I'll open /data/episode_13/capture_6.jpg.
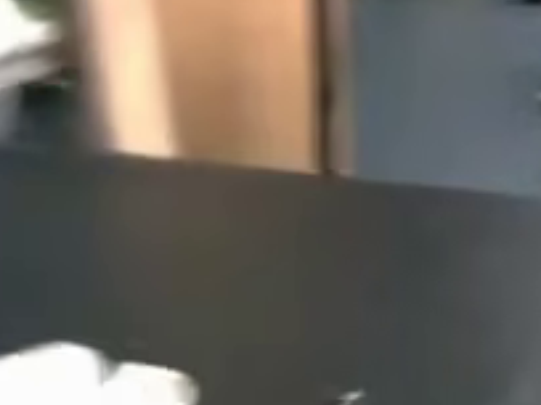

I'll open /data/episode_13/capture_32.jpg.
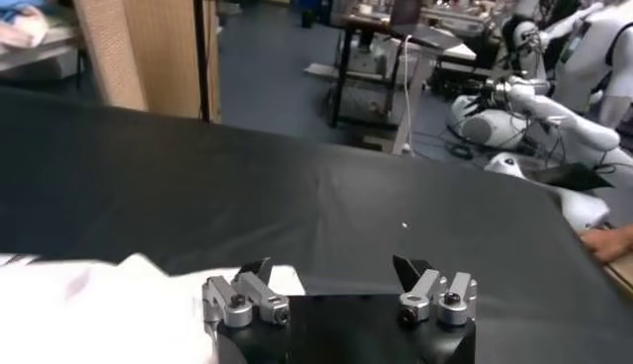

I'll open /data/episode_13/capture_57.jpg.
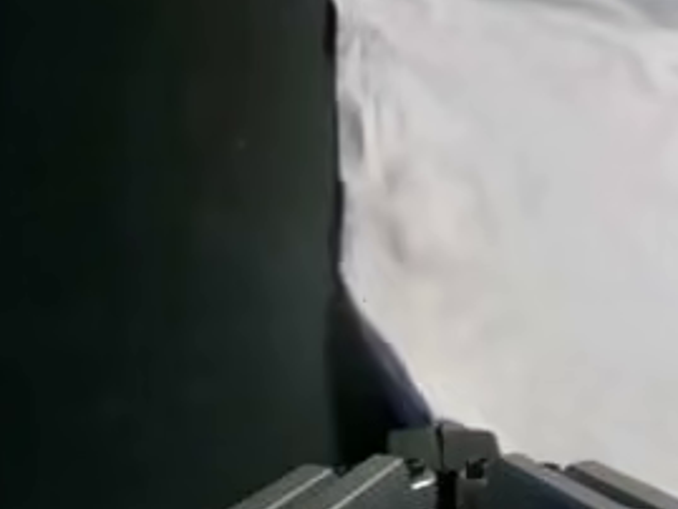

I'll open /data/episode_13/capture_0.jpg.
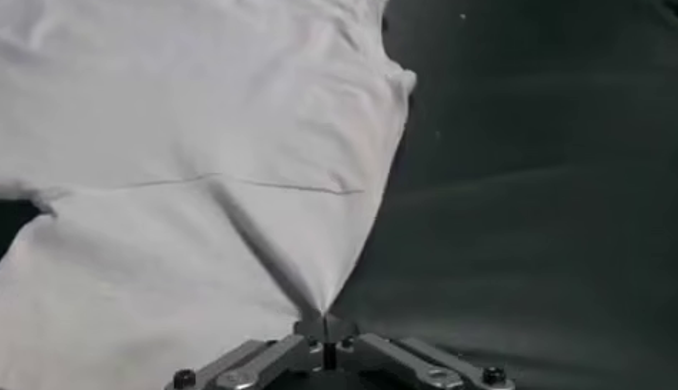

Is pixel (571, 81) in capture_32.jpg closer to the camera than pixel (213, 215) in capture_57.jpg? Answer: No.
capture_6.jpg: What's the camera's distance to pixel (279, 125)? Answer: 209.6 cm.
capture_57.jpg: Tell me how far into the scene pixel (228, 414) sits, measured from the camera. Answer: 25.9 cm.
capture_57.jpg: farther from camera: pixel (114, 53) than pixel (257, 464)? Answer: Yes.
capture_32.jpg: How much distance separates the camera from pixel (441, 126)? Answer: 275.0 cm.
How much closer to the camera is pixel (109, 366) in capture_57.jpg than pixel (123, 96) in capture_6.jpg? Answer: 103.3 cm.
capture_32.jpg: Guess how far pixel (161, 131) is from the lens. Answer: 52.8 cm.
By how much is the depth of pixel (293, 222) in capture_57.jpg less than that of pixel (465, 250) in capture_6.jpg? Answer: 17.5 cm.
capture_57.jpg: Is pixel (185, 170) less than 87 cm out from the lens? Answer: Yes.
